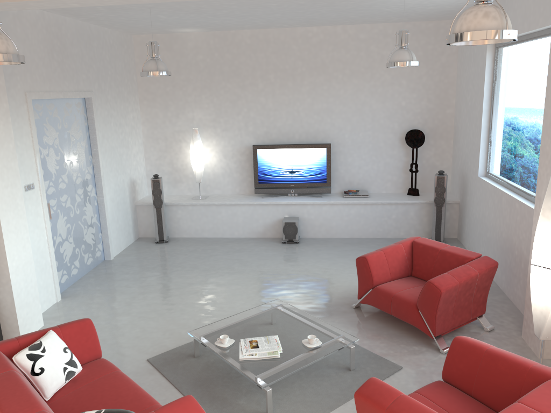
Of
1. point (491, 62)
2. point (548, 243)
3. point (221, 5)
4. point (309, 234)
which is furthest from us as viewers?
point (309, 234)

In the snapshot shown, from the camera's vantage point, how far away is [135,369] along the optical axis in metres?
4.43

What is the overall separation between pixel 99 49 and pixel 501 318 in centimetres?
649

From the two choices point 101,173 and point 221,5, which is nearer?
point 221,5

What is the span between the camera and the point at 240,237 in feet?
27.3

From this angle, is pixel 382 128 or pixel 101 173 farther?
pixel 382 128

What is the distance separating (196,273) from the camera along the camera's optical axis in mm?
6737

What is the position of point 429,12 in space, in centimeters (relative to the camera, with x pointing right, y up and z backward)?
(221, 279, -687)

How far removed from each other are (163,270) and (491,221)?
14.9 ft

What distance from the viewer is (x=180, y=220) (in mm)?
8402

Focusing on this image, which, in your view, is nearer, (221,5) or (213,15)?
(221,5)

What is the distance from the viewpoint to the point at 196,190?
29.1ft

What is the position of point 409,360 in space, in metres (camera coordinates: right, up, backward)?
(1.25, -1.43, -4.43)

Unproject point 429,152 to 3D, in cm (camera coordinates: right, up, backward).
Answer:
(266, 93, -825)

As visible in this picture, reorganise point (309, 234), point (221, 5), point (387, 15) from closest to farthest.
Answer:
point (221, 5)
point (387, 15)
point (309, 234)

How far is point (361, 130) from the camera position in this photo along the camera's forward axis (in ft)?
27.2

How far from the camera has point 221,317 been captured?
542 centimetres

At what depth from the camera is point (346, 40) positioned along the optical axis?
313 inches

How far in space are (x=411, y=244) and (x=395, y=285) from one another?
656mm

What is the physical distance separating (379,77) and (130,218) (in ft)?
15.9

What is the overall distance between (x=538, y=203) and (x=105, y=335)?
14.8ft

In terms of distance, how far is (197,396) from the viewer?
3997 mm

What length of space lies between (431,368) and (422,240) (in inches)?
65.5
